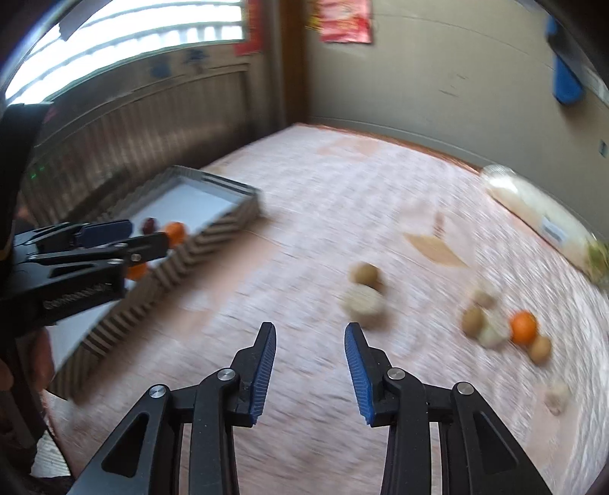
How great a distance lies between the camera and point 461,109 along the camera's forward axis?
42.9 centimetres

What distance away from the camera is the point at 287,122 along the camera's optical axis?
666mm

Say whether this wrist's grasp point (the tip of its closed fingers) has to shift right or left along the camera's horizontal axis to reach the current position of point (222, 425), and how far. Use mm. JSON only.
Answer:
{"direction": "left", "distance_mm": 25}

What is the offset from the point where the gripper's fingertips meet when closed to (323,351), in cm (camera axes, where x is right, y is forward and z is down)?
(1.2, 3.5, 2.3)

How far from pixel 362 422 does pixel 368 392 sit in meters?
0.083

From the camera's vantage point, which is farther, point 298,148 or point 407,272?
point 298,148

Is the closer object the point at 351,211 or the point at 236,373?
the point at 236,373

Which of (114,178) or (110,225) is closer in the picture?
(110,225)

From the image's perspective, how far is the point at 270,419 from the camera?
0.132m

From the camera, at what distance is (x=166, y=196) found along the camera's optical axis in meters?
0.331

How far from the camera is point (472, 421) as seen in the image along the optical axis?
0.047m

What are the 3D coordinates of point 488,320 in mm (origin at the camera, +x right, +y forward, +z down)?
(152, 148, 42)

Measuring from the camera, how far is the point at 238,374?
0.075m

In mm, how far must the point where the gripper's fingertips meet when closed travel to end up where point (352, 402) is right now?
61

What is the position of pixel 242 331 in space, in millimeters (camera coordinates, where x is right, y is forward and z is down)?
(-50, 176, 48)

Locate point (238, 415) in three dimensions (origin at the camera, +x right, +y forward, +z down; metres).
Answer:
(-0.021, 0.062, 0.046)

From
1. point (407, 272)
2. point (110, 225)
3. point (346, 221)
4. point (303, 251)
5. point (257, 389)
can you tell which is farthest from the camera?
point (346, 221)

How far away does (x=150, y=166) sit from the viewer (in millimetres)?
394

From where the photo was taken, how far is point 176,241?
8.95 inches

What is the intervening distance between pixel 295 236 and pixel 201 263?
0.102 meters

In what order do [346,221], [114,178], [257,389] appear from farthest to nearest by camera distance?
[114,178] → [346,221] → [257,389]

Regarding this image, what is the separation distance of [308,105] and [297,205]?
0.636 m

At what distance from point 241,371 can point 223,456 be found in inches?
1.49

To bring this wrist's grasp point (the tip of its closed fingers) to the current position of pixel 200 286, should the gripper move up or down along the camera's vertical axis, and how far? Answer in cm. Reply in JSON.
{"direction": "up", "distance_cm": 2.1}

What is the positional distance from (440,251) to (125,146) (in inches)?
22.36

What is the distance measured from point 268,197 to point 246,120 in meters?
0.444

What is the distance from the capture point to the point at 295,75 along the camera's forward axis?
565mm
